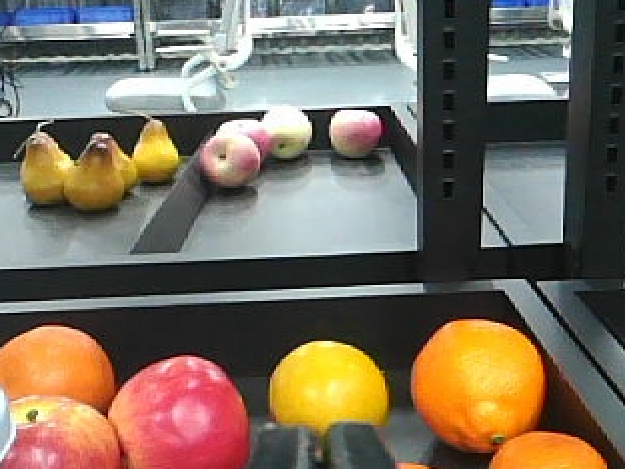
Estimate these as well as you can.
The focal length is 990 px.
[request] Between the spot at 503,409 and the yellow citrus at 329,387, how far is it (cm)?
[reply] about 11.5 centimetres
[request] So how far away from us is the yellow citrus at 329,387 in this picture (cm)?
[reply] about 65.4 centimetres
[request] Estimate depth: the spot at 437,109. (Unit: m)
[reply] about 0.796 metres
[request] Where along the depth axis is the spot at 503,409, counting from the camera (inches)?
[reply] about 25.5 inches
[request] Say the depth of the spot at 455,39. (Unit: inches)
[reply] about 30.6 inches
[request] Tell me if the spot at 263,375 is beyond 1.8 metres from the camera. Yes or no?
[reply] no
